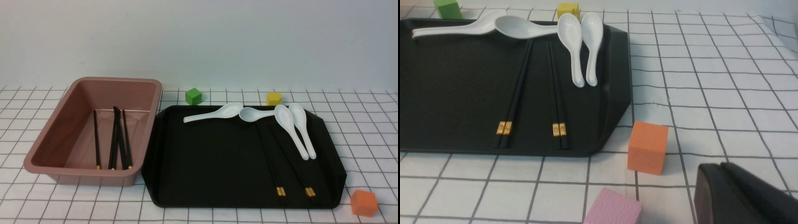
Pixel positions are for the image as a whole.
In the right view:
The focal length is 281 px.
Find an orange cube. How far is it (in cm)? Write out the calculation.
Location: (648, 147)
Opposite edges: (643, 172), (651, 123)
Apparent size = √((651 - 643)² + (172 - 123)²) = 50 px
Real size ≈ 4.6 cm
Depth = focal length × real size / apparent size = 281 × 4.6 / 50 = 25.9 cm
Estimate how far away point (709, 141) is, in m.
0.294
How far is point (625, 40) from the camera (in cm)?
39.5
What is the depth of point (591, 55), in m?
0.388
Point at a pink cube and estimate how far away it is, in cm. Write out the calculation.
Location: (613, 208)
Opposite edges: (591, 206), (643, 206)
Apparent size = 643 - 591 = 52 px
Real size ≈ 3.8 cm
Depth = focal length × real size / apparent size = 281 × 3.8 / 52 = 20.5 cm
